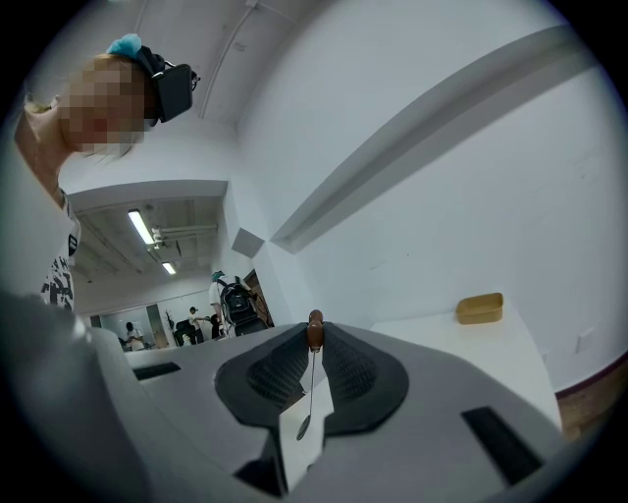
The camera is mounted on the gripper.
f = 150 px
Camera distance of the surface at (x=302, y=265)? 1.165 m
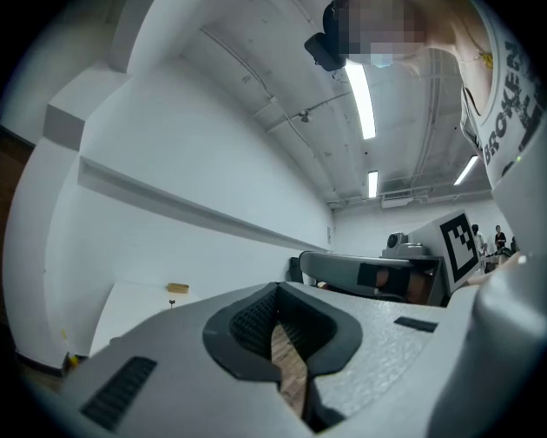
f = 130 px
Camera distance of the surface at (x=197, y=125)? 1.150 m
